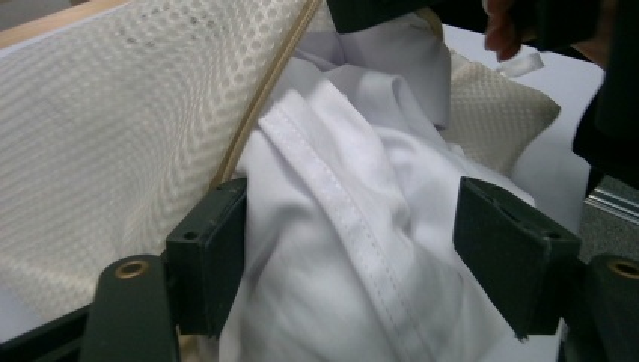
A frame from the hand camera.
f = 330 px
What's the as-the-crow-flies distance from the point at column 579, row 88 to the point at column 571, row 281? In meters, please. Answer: Close to 0.299 m.
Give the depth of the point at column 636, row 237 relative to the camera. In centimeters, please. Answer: Approximately 91.4 cm.
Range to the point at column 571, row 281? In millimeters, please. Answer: It's roughly 66 mm from the lens.
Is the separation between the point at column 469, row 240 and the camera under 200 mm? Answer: Yes
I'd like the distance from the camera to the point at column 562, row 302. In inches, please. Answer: Roughly 2.6 in.
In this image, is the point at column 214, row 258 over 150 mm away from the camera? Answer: No
